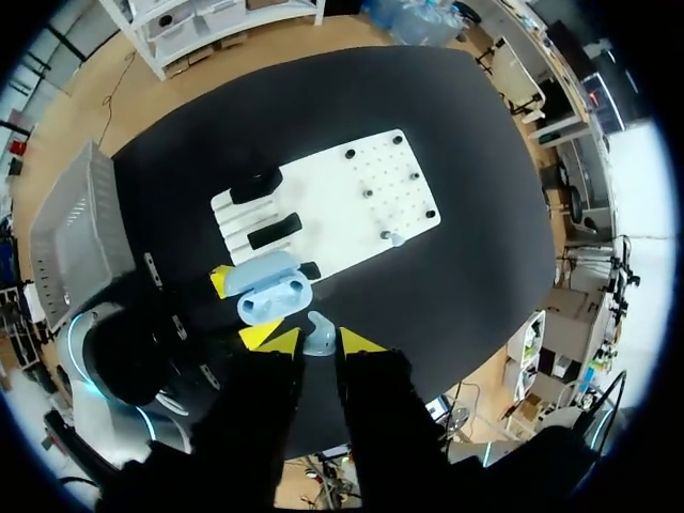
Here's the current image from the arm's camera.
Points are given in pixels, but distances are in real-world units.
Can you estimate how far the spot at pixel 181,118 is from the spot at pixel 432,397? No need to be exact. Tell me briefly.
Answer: 667 mm or so.
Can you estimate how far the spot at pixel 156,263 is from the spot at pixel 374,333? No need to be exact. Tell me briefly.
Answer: 341 mm or so.
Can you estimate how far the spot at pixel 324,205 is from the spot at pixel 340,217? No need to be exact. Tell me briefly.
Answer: 26 mm or so.
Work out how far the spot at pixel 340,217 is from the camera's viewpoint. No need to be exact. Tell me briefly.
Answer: That's 291 mm.
